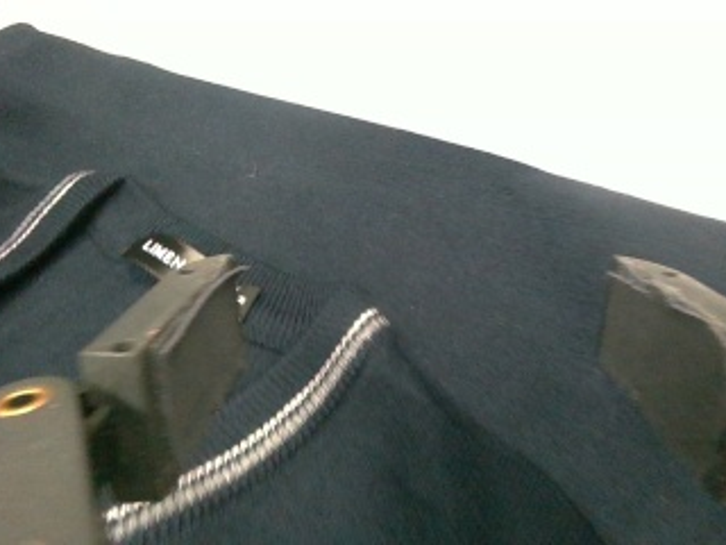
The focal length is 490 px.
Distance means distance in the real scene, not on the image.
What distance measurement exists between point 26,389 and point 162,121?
0.753 feet

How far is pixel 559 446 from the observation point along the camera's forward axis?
137 millimetres

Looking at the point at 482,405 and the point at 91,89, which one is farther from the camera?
the point at 91,89

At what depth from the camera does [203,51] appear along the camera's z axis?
32.3cm

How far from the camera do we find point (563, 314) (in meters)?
0.16

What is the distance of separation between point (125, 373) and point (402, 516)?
0.314 feet

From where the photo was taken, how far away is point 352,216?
0.20 metres

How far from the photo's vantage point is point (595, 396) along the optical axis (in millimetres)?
143

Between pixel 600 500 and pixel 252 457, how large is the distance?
0.320 ft

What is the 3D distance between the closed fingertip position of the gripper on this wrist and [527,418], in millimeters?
60

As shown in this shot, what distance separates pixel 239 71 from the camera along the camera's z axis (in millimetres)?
301

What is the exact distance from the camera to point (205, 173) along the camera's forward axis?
235 millimetres

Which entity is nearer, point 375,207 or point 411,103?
point 375,207

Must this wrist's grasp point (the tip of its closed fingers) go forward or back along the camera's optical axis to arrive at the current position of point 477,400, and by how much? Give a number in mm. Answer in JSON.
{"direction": "forward", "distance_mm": 38}

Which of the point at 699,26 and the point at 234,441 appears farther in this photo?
the point at 699,26

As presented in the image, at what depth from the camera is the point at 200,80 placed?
27.6 centimetres

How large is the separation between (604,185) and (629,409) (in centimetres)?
10.7

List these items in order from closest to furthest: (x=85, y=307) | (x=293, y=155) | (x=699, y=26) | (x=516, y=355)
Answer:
(x=516, y=355), (x=85, y=307), (x=293, y=155), (x=699, y=26)

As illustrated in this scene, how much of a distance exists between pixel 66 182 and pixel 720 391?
0.26m

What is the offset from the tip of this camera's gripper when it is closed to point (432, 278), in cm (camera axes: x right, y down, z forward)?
(1.3, -0.4, 6.7)

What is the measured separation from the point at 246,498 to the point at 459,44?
27.0 cm

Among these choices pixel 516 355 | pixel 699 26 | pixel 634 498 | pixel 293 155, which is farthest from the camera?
pixel 699 26

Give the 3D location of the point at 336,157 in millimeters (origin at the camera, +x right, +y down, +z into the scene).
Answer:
(-12, -52, 224)

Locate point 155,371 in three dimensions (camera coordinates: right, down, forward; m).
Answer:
(-0.028, 0.013, 0.068)

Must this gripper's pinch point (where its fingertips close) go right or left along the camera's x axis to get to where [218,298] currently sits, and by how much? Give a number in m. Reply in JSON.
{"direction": "left", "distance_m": 0.038}

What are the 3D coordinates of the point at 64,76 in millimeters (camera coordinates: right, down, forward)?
(-179, -118, 301)

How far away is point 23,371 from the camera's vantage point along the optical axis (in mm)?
177
